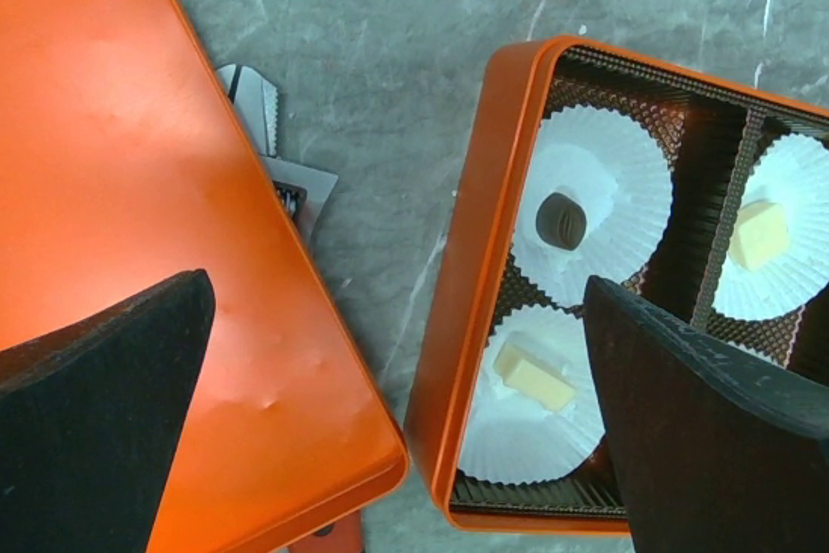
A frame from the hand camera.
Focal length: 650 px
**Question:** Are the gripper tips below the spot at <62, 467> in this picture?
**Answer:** no

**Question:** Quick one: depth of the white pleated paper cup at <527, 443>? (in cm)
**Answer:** 30.4

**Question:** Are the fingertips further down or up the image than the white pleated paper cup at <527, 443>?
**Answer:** up

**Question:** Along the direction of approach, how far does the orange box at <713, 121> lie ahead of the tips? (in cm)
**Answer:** 13.8

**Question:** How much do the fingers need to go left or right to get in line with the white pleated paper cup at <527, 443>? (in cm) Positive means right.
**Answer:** 5.6

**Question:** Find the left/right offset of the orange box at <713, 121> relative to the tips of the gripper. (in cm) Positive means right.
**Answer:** 13.7

